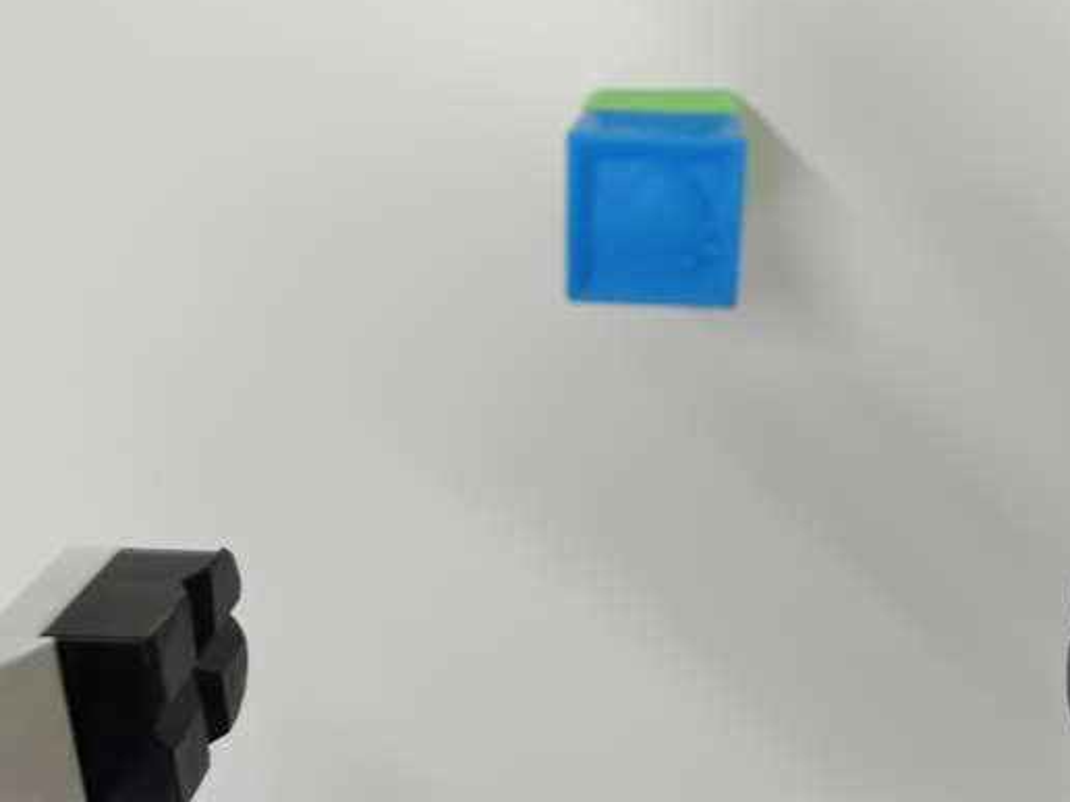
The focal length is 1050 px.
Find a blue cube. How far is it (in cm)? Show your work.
Position in the image: (656, 181)
Endpoints: (651, 304), (658, 115)
Apparent size = sqrt((658 - 651)^2 + (304 - 115)^2) = 189 px
Physical size ≈ 6.1 cm
Depth = focal length * physical size / apparent size = 1050 * 6.1 / 189 = 33.9 cm
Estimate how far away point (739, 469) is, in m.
0.456
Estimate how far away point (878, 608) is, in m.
0.476
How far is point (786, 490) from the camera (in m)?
0.458
